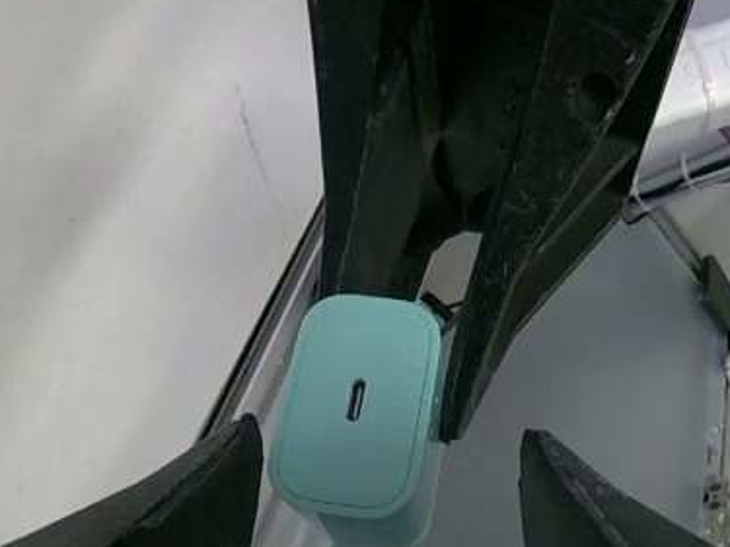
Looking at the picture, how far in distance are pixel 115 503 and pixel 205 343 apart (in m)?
0.33

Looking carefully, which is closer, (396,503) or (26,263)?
(396,503)

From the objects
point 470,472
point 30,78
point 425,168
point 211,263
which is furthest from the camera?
point 470,472

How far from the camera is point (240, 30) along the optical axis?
0.52 meters

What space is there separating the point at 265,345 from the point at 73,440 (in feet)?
0.41

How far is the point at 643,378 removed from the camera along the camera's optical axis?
0.74m

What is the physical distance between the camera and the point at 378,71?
0.493 feet

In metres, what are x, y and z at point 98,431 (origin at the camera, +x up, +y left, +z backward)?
(-0.076, 0.127, -0.368)

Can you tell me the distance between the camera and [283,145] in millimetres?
510

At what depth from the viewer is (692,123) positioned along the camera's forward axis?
1.372 feet

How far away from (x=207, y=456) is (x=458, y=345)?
0.06m

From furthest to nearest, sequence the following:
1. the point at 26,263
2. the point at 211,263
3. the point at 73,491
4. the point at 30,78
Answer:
the point at 211,263
the point at 30,78
the point at 26,263
the point at 73,491

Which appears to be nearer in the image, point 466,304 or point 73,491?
point 466,304

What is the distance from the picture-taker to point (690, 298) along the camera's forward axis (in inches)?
34.05

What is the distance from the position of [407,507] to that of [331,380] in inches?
1.07

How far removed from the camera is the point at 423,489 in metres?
0.14

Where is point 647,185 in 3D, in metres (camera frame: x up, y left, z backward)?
(0.090, -0.291, -0.778)

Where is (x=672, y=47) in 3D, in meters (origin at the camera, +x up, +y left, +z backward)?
(0.044, -0.060, -0.148)

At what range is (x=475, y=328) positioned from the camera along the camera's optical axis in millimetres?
156

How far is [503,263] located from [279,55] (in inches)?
16.45

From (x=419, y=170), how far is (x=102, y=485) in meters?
0.25

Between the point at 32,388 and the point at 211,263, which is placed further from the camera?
the point at 211,263

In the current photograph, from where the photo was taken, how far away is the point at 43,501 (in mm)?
341
